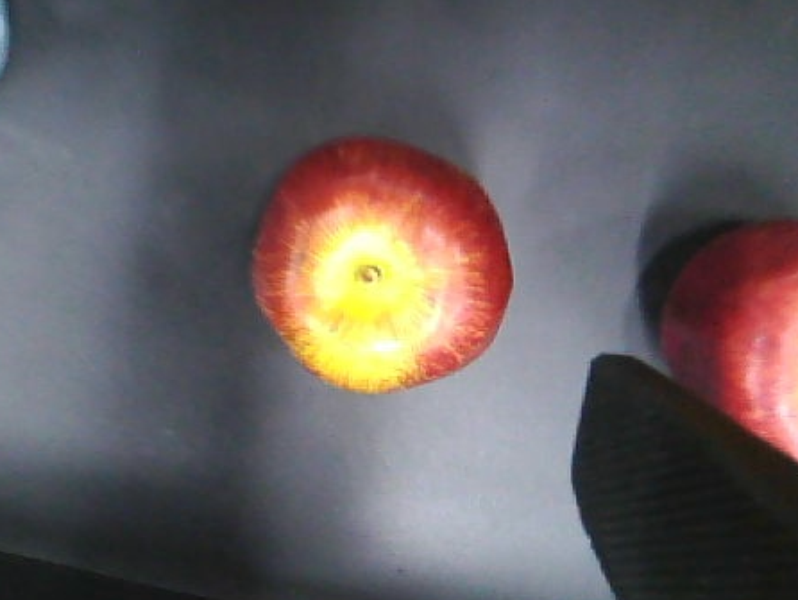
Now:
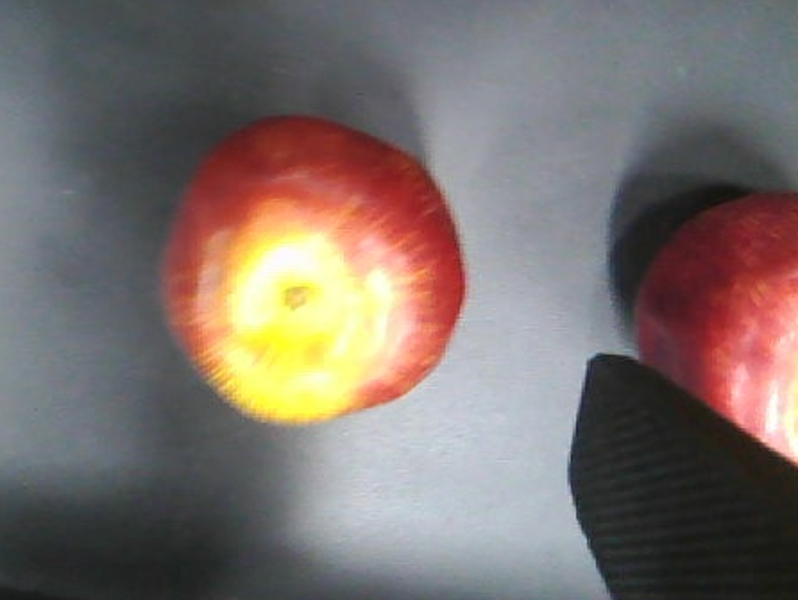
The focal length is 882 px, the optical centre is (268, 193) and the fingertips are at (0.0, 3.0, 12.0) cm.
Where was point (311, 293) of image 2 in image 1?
[381, 269]
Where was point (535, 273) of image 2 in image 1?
[572, 292]
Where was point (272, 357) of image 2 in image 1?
[348, 324]
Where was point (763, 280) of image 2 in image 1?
[771, 281]
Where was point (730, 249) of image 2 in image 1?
[743, 260]
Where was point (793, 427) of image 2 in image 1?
out of view
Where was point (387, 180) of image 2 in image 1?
[445, 180]
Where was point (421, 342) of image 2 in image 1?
[473, 317]
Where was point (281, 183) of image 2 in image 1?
[356, 181]
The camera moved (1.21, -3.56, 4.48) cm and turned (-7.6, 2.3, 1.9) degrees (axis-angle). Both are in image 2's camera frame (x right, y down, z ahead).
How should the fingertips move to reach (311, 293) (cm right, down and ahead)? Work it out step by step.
In image 1: (381, 269)
Lens distortion: small
Corrected for the turn = (381, 269) rotated by (7.6, -2.3, -1.9) degrees = (345, 149)
Parallax in y = 149 − 293 = -144 px
Pixels from centre = 149 − 193 = -44 px
Depth = (focal length × move down − pixels from centre × move ahead) ÷ parallax = (882 × (-3.56) − (-44) × 4.48) ÷ (-144) = (-3139.92 − (-197.12)) ÷ (-144) = -2942.8 ÷ (-144) = 20.4 cm
Right of the camera = (x − centre x) × depth ÷ focal length = (311 − 268) × 20.4 ÷ 882 = 1.0 cm
Down from the camera = (y − centre y) × depth ÷ focal length = (293 − 193) × 20.4 ÷ 882 = 2.3 cm
Offset = (right, down, depth) − fingertips = (1.0, 2.3, 20.4) − (0.0, 3.0, 12.0) = (1.0, -0.7, 8.4) cm
Between the fingers? no
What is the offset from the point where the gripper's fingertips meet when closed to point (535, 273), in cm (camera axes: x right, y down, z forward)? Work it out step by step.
In image 1: (572, 292)
Lens distortion: small
Corrected for the turn = (572, 292) rotated by (7.6, -2.3, -1.9) degrees = (533, 165)
Parallax in y = 165 − 273 = -108 px
Pixels from centre = 165 − 193 = -28 px
Depth = (focal length × move down − pixels from centre × move ahead) ÷ parallax = (882 × (-3.56) − (-28) × 4.48) ÷ (-108) = (-3139.92 − (-125.44)) ÷ (-108) = -3014.48 ÷ (-108) = 27.9 cm
Right of the camera = (x − centre x) × depth ÷ focal length = (535 − 268) × 27.9 ÷ 882 = 8.4 cm
Down from the camera = (y − centre y) × depth ÷ focal length = (273 − 193) × 27.9 ÷ 882 = 2.5 cm
Offset = (right, down, depth) − fingertips = (8.4, 2.5, 27.9) − (0.0, 3.0, 12.0) = (8.4, -0.5, 15.9) cm
Between the fingers? no
